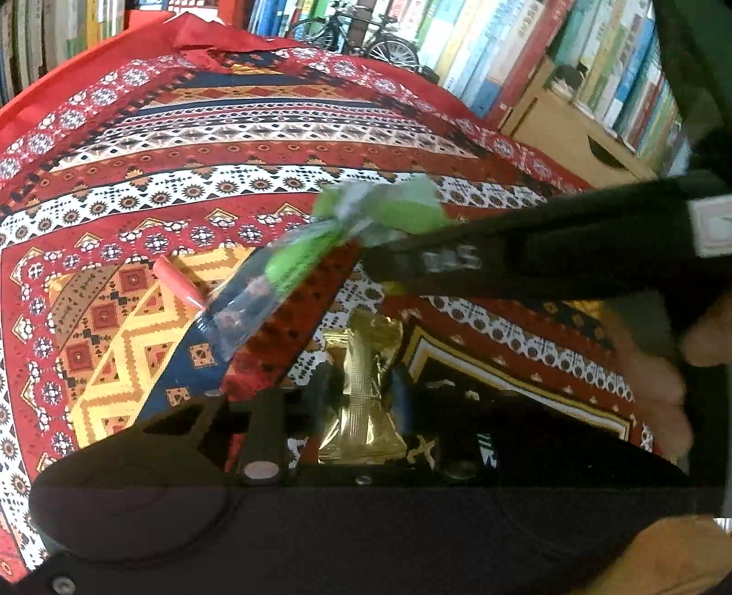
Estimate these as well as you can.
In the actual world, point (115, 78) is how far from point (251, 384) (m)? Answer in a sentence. I get 0.329m.
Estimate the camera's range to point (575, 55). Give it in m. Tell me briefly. About 0.289m from the camera.
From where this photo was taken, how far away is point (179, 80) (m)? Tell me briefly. Roughly 0.266m from the viewpoint.
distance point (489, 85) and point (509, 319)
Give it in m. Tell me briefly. Roughly 0.308m in a straight line.
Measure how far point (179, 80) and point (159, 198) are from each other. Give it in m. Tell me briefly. ~0.172m
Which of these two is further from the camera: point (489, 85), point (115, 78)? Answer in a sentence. Point (489, 85) sits farther back.
